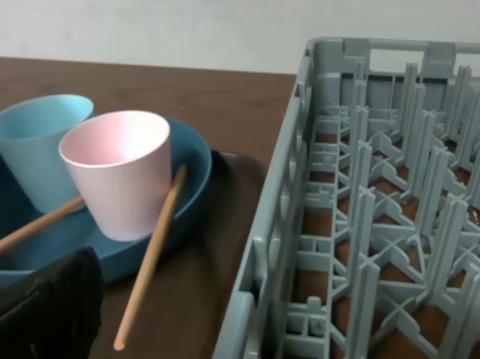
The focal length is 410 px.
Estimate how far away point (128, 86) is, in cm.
58.6
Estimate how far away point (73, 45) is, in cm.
65.8
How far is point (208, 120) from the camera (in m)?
0.501
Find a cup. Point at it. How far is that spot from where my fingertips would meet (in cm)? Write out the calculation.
Where the fingertips would meet: pixel (292, 281), depth ≈ 9.5 cm
Cup: pixel (117, 146), depth ≈ 32.8 cm
Ahead = object depth - fingertip depth = 32.8 - 9.5 = 23.3 cm
Right of the fingertips ≈ -14.2 cm
Down from the fingertips ≈ -2.3 cm
Straight-line distance = sqrt(ahead^2 + right^2 + down^2) = sqrt(23.3^2 + (-14.2)^2 + (-2.3)^2) = 27.4 cm
